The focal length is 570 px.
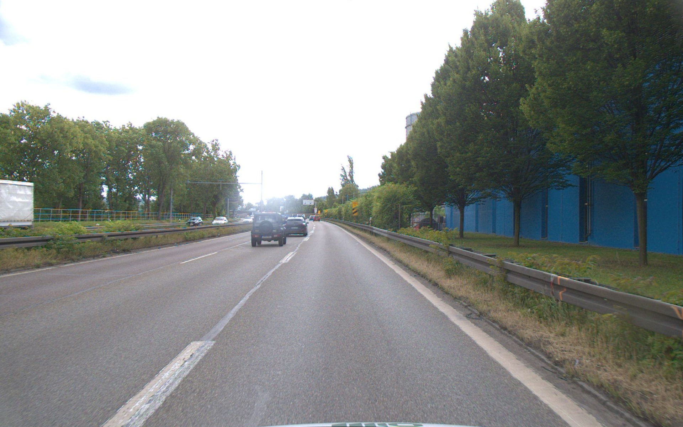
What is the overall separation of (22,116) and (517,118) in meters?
48.1

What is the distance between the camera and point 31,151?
55892 millimetres

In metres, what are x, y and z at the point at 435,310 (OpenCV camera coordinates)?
(1.44, 1.56, 9.34)

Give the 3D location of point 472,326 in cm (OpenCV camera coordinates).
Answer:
(173, 154, 795)

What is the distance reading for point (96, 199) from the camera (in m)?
74.2

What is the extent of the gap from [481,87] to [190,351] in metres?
25.0

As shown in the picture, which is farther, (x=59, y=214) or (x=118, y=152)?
(x=118, y=152)

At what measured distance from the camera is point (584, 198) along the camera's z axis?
3588 cm

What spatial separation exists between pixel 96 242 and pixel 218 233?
22.2m

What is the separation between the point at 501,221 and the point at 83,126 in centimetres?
4671

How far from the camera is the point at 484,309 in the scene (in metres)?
8.64

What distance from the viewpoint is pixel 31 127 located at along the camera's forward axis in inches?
2139

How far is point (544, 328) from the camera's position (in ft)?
23.5

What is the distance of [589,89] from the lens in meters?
17.8

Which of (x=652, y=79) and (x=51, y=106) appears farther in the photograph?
(x=51, y=106)

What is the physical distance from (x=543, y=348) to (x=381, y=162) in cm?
6555

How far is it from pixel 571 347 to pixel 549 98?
14.0 meters

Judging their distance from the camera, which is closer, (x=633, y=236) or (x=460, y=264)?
(x=460, y=264)

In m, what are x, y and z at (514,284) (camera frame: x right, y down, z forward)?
(2.73, 1.15, 9.36)

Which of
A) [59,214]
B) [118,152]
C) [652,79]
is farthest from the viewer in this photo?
[118,152]

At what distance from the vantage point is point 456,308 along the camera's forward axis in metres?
9.52

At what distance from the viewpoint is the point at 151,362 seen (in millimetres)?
6029

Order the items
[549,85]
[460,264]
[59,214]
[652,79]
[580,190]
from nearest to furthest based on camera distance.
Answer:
1. [460,264]
2. [652,79]
3. [549,85]
4. [580,190]
5. [59,214]
